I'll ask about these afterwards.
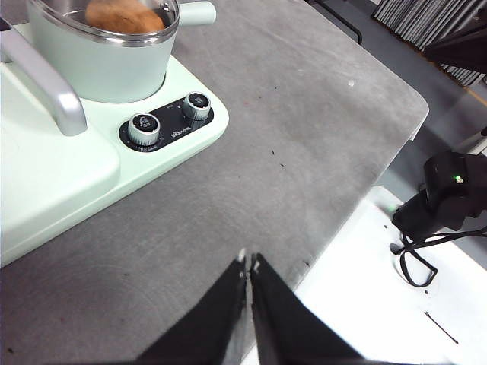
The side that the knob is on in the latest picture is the left.
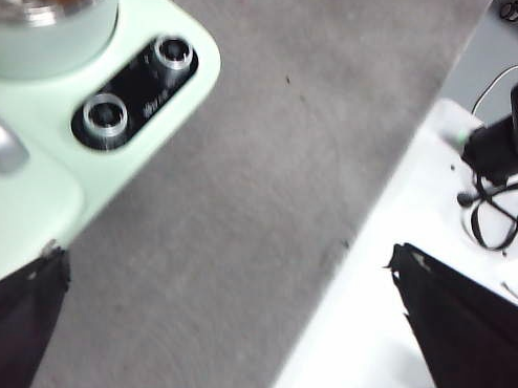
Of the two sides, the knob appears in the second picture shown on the left.
